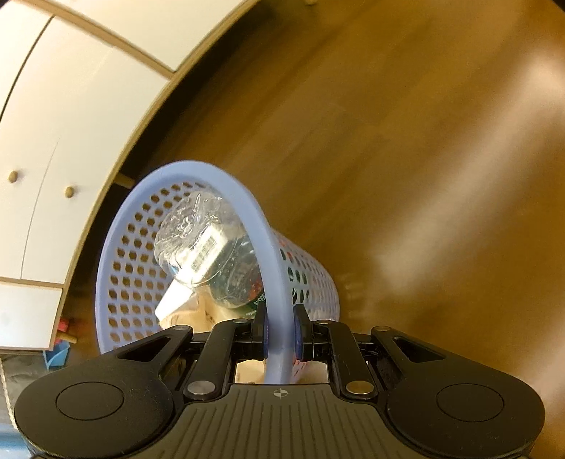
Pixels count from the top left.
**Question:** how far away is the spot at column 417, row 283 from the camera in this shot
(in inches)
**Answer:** 9.6 in

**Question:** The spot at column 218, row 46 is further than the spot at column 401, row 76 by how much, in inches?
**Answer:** 8.8 in

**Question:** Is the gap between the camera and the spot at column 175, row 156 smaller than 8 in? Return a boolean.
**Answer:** False

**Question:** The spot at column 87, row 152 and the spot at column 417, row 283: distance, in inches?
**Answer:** 23.2 in

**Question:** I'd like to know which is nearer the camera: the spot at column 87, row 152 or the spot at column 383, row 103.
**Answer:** The spot at column 383, row 103

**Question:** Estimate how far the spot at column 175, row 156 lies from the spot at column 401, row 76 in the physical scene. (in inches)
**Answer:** 16.2 in

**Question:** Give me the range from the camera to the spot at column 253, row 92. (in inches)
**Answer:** 16.3 in

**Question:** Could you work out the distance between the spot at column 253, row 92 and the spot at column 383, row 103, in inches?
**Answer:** 8.7 in

